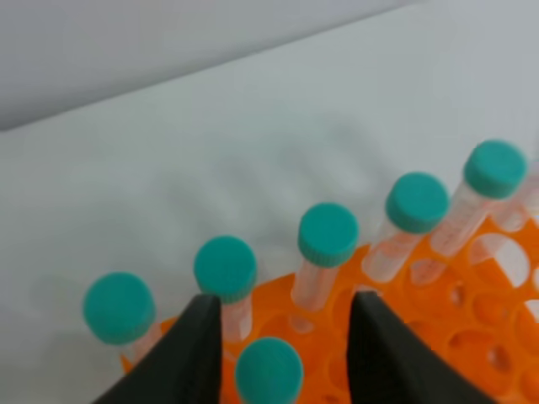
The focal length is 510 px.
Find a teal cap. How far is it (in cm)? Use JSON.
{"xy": [225, 261], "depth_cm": 15.6}
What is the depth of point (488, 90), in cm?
33.7
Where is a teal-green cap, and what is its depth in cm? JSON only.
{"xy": [268, 366], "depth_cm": 12.7}
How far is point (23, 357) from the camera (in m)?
0.247
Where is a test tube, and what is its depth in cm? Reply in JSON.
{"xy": [418, 198], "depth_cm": 17.4}
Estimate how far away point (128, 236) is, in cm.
28.1
